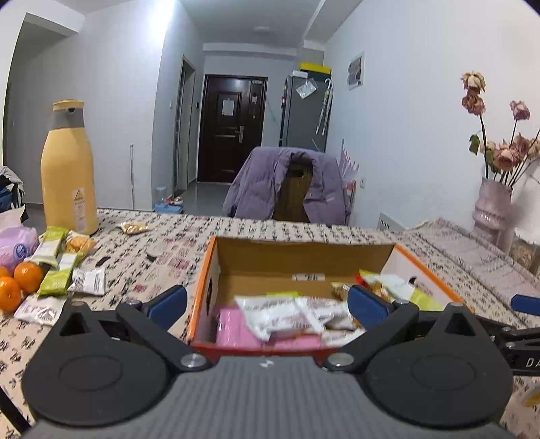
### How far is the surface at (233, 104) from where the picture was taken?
approximately 429.0 cm

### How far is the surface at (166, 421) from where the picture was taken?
approximately 3.6 cm

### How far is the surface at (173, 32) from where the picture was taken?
approximately 219.5 cm

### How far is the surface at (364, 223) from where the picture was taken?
approximately 186.5 cm

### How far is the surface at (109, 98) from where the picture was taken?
approximately 214.3 cm

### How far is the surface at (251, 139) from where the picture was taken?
approximately 454.8 cm

